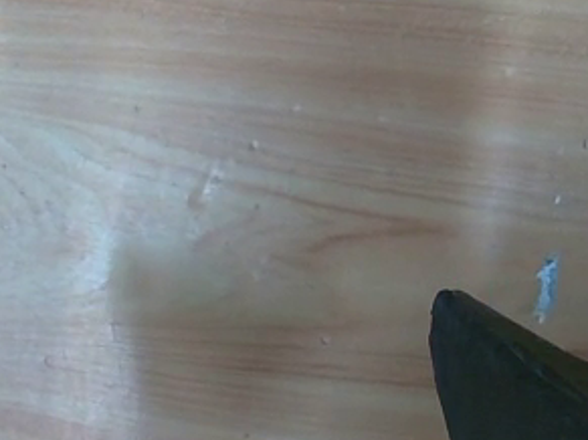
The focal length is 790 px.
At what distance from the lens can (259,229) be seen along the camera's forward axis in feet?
0.588

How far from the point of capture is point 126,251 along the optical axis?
0.605 ft

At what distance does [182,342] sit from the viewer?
7.20 inches

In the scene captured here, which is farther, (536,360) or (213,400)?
(213,400)

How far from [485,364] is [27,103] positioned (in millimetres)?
125

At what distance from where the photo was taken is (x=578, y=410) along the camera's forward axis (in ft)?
0.303

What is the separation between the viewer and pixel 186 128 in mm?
181

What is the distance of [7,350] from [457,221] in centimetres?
11.2

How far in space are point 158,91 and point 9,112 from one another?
3.9cm

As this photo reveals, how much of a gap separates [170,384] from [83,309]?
28 mm

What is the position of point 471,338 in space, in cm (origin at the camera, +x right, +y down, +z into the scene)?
(2.9, 1.9, 13.0)

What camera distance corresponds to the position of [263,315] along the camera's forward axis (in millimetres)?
180

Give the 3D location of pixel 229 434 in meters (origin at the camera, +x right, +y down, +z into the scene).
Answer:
(-0.015, 0.050, 0.182)

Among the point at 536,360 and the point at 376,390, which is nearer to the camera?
the point at 536,360

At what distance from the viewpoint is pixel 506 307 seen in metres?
0.172

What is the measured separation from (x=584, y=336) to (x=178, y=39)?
0.110 metres

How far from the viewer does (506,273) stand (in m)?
0.171

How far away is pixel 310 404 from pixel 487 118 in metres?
0.074

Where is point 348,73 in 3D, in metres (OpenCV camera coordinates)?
(0.012, -0.032, 0.175)

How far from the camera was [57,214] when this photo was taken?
0.187 meters

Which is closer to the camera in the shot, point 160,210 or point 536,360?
point 536,360
